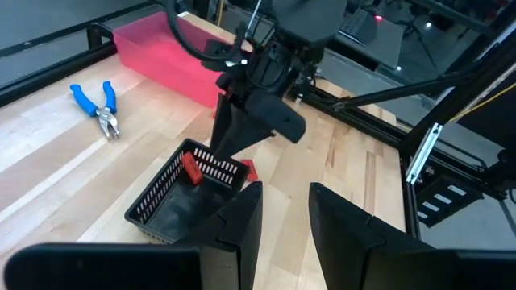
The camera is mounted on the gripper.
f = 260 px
jaws right of the pliers at x=105, y=113? Return a boolean. True
left or right: which way must the black basket at x=174, y=204 shift to be centred horizontally in the frame? Right
To get the pliers at x=105, y=113 onto the black basket at x=174, y=204, is the required image direction down or up? Down
